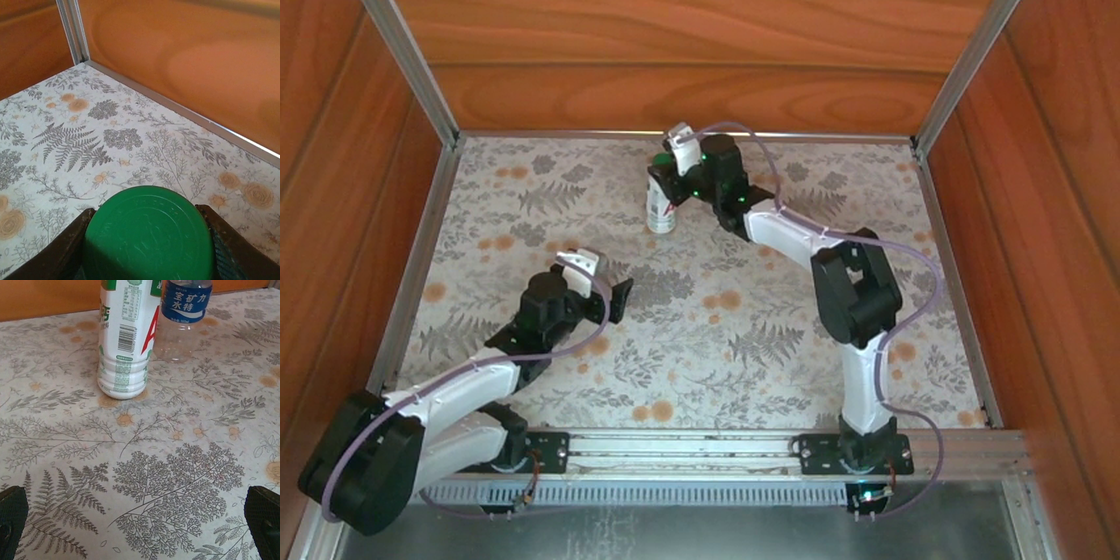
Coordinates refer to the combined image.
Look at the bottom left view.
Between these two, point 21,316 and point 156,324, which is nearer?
point 156,324

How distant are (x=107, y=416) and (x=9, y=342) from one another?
23.7cm

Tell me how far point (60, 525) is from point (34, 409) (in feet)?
0.495

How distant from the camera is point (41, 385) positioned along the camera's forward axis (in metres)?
0.311

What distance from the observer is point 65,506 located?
0.209 metres

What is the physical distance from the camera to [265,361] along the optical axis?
0.409 m

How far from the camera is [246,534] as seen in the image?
21.0 cm

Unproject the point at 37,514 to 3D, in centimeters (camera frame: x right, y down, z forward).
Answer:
(-9.3, 8.6, 20.1)

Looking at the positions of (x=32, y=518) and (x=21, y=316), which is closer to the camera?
(x=32, y=518)

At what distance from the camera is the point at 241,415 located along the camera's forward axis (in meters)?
0.312

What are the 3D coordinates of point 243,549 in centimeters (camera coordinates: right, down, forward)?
(9.1, 11.3, 20.1)

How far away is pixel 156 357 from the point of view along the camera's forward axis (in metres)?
0.386

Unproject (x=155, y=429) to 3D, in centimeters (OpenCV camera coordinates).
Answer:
(1.9, 1.2, 28.0)

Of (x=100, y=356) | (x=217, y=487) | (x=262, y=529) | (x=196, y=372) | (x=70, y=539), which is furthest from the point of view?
(x=196, y=372)

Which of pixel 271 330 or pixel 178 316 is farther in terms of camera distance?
pixel 271 330

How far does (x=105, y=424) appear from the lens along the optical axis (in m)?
0.278

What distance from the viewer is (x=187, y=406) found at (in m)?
0.313

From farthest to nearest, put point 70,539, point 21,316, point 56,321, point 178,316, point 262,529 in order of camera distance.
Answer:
point 21,316
point 56,321
point 178,316
point 70,539
point 262,529

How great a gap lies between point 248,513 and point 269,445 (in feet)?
0.719

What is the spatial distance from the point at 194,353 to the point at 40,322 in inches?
11.68

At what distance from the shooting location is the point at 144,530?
20.2cm

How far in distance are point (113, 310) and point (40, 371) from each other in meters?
0.165

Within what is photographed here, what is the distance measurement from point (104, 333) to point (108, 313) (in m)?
0.023
